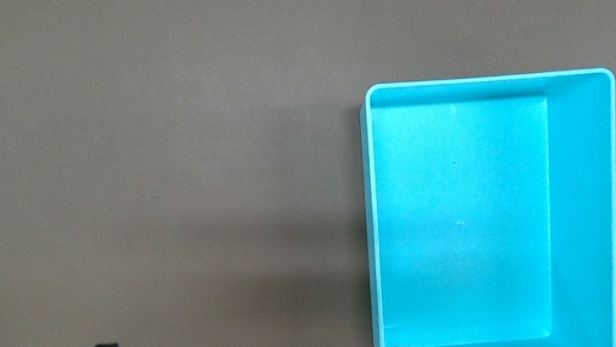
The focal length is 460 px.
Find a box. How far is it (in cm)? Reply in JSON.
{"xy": [488, 170], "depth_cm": 54.6}
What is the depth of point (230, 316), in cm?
56.2
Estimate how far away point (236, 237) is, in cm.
55.4
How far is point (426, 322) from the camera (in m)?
0.561
